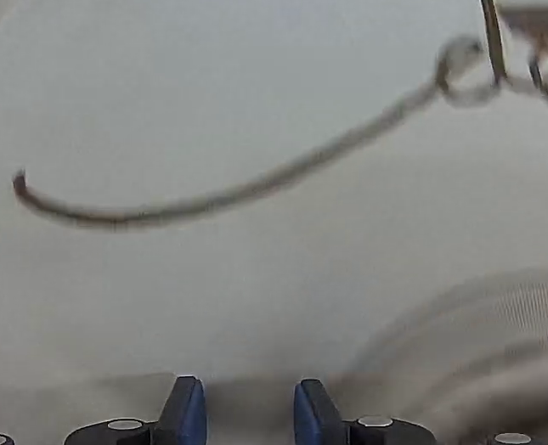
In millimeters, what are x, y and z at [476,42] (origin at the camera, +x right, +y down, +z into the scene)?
(85, -75, 246)

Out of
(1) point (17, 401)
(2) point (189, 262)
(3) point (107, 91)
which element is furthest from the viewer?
(3) point (107, 91)

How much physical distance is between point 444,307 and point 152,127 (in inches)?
4.32

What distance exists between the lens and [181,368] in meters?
0.152

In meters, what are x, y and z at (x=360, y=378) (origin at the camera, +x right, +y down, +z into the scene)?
(0.021, 0.038, 0.150)

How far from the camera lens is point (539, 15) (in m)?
0.262

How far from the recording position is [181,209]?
7.16 inches

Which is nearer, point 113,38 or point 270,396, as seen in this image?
point 270,396

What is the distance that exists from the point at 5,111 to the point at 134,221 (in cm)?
7.2

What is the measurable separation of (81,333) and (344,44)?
15.3 centimetres

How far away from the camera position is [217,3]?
260mm

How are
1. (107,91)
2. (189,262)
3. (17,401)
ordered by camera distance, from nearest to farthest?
(17,401) → (189,262) → (107,91)

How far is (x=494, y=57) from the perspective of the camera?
0.239 meters

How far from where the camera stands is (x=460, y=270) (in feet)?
0.555

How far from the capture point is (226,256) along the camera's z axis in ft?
0.566

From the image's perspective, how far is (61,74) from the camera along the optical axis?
221 mm

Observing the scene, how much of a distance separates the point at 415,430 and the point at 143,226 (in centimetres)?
10.5

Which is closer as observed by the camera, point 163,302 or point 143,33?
point 163,302

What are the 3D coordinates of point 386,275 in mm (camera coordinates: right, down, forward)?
(30, 14, 168)

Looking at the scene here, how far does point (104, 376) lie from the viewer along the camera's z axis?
0.150 m

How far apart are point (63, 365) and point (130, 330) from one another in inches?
0.78

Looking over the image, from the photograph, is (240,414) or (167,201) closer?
(240,414)

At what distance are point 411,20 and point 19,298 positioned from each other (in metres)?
0.193
